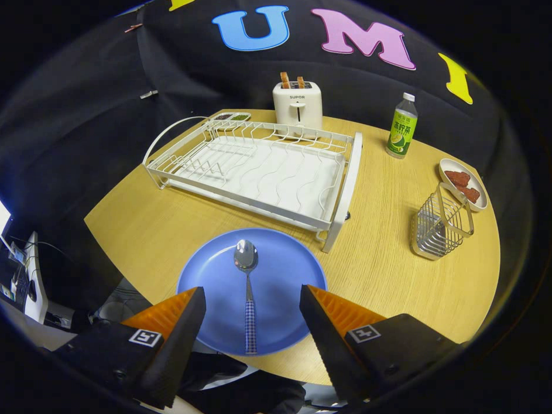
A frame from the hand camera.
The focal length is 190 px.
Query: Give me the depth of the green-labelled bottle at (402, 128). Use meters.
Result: about 0.349 m
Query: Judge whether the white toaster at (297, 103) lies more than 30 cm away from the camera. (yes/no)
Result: yes
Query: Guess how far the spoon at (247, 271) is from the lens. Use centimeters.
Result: about 23.8 cm
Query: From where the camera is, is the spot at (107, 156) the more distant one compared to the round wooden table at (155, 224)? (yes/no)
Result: yes
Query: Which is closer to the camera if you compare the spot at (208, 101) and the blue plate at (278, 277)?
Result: the blue plate at (278, 277)
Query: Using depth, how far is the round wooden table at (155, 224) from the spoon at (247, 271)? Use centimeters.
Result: about 22.1 cm
